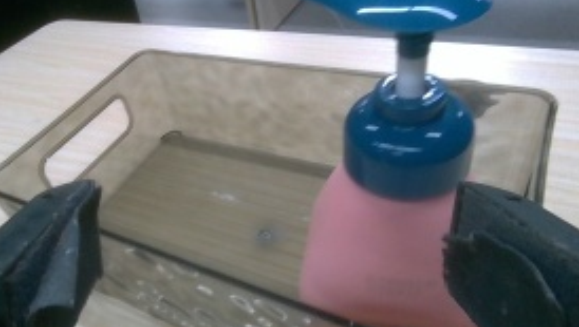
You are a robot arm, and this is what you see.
The surface at (520, 95) is how far from the camera?
a: 13.1 centimeters
b: 24.2 centimeters
-> b
The surface at (520, 112) is how far from the camera?
a: 17.4 centimeters
b: 24.6 centimeters
-> b
The bottle at pixel (385, 245) is how far from the camera?
a: 22.4 centimeters
b: 14.5 centimeters
-> b
The bin at pixel (100, 131) is how far from the camera?
a: 20.2 centimeters
b: 39.1 centimeters
-> b
